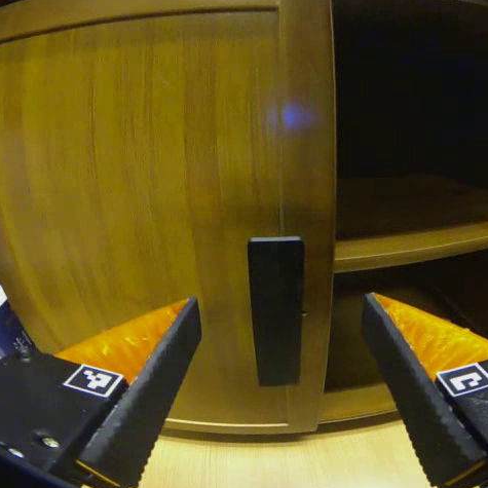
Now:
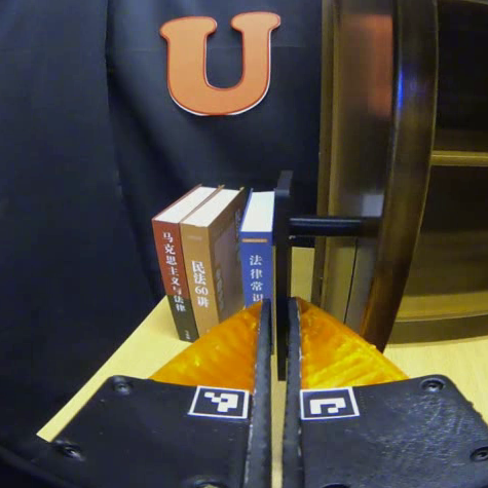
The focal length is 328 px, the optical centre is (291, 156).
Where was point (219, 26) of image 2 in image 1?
hidden
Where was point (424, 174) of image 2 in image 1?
moved
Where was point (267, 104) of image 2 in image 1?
hidden
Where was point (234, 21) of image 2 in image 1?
hidden
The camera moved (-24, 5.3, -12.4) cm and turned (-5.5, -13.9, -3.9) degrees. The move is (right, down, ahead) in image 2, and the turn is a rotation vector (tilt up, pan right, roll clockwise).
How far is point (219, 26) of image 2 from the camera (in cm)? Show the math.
Match in image 1: hidden, so can't triangulate
Depth by eye ≈ 74.1 cm
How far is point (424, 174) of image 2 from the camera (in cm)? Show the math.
Match in image 1: it moved, so can't triangulate
Depth by eye ≈ 10.4 cm
